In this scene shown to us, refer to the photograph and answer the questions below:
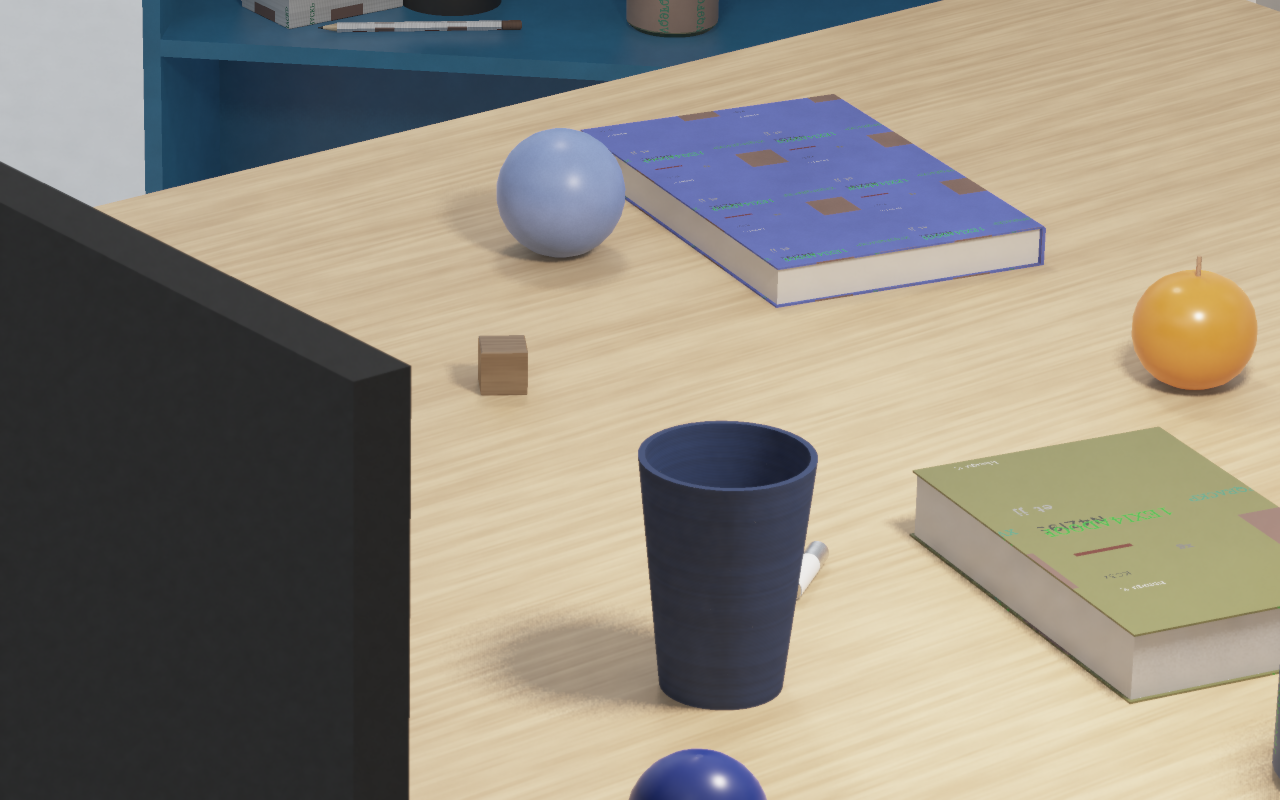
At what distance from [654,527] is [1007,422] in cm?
36.6

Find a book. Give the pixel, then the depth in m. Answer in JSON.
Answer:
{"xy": [816, 201], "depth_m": 2.631}

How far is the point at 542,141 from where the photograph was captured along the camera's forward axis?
8.465 feet

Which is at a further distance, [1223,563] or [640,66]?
[640,66]

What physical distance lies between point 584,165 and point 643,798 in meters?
0.689

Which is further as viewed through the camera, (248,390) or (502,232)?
(502,232)

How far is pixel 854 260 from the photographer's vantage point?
8.400 ft

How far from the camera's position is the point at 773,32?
361.6 centimetres

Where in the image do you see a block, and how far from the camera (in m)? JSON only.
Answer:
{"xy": [502, 365], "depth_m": 2.425}

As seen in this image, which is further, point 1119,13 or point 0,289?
point 1119,13

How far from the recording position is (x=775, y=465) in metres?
2.127

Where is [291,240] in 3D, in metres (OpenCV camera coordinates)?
(-0.181, -0.083, 2.621)

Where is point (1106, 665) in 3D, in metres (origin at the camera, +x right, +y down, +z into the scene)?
(0.199, 0.113, 2.144)

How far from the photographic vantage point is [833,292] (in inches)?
100.84

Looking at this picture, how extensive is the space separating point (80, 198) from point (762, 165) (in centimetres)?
252.3

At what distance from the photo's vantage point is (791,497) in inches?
81.77

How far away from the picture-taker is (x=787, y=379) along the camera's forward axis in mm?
2458

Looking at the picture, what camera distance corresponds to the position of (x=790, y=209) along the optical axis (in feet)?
8.592

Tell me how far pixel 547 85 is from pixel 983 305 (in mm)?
1272
